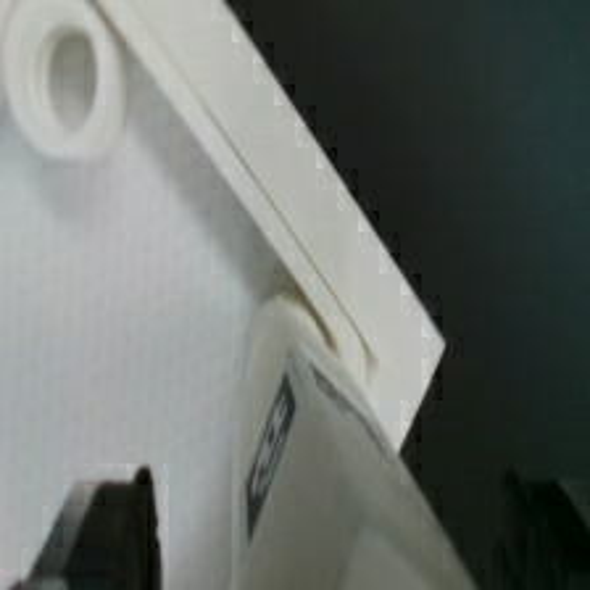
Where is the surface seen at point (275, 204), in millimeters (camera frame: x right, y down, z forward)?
(-9, -18, 156)

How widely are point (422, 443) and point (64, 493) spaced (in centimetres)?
16.2

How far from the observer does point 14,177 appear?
6.40 inches

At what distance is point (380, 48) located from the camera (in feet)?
0.61

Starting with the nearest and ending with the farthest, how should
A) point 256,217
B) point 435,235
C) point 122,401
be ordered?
1. point 256,217
2. point 122,401
3. point 435,235

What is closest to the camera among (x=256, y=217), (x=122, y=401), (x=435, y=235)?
(x=256, y=217)

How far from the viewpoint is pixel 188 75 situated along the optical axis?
0.15m

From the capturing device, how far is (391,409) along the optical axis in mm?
170

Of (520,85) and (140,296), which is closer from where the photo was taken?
(140,296)

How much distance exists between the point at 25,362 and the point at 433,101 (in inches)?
7.30

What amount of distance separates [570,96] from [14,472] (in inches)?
10.55

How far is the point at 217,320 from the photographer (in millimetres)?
179

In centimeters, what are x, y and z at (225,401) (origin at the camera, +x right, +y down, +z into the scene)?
(-3.3, 2.8, 18.3)

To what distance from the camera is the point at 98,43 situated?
0.463ft

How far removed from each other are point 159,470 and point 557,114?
8.17 inches

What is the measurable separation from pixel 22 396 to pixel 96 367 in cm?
2.9

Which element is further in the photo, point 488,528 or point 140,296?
point 488,528

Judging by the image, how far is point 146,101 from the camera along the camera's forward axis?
0.549ft

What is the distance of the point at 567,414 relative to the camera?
0.22 meters

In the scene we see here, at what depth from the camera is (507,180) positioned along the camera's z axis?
0.656 ft

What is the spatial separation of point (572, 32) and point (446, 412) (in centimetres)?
11.9

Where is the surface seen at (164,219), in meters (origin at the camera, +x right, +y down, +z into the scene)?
(-0.056, -0.016, 0.173)

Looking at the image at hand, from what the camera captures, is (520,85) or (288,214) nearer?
(288,214)
